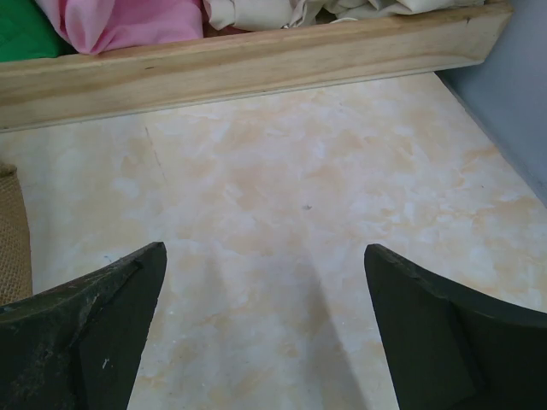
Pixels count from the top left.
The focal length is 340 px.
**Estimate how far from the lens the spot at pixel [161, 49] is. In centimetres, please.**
Somewhere near 25.2 centimetres.

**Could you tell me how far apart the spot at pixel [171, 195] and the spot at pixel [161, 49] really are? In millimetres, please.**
About 112 millimetres.

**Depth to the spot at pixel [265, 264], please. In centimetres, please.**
The spot at pixel [265, 264] sits about 21.6 centimetres away.

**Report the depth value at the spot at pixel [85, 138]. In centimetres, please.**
Depth: 27.2 centimetres.

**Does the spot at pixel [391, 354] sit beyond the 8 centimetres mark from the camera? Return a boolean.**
true

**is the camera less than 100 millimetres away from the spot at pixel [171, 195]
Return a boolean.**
false

